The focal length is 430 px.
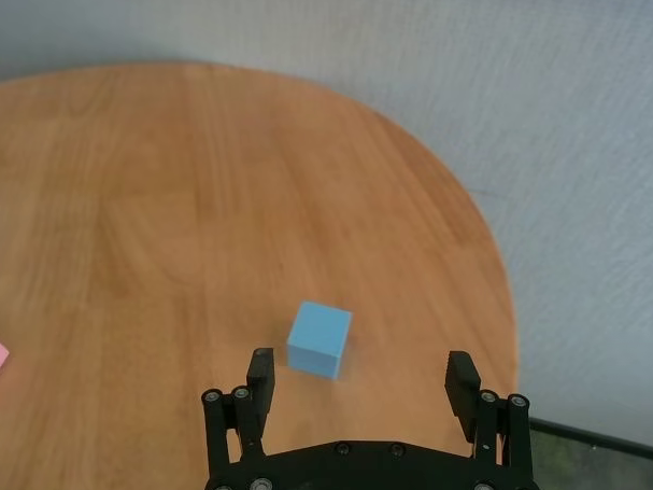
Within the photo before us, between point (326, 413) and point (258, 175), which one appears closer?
point (326, 413)

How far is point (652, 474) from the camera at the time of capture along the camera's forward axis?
96.0 cm

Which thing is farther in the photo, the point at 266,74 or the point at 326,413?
the point at 266,74

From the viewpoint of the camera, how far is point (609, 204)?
53.5cm

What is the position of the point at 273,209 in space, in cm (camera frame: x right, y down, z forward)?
(-4.3, -2.9, 35.1)

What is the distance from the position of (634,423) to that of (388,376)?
3.138 ft

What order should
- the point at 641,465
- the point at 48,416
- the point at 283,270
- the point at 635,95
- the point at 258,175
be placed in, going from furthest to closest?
the point at 641,465, the point at 635,95, the point at 258,175, the point at 283,270, the point at 48,416

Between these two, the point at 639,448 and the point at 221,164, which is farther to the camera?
the point at 639,448

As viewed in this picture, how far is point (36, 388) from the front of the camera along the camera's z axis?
0.241m

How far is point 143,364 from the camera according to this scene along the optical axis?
0.254 meters

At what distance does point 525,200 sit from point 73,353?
1.743ft

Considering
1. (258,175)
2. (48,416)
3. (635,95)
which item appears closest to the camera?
(48,416)

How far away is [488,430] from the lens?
0.419ft

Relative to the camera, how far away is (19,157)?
1.244 ft

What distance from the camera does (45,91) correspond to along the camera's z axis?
0.457 m

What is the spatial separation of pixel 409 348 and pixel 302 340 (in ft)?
0.248

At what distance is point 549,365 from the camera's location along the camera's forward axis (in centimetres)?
81.6

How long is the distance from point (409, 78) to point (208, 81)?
23.1 centimetres

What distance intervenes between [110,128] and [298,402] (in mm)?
332

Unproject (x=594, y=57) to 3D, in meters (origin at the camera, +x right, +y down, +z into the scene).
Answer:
(0.271, -0.189, 0.422)

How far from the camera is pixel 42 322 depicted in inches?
10.60

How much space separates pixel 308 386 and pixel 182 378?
74mm

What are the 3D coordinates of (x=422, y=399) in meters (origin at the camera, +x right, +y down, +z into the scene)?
(0.057, 0.091, 0.249)
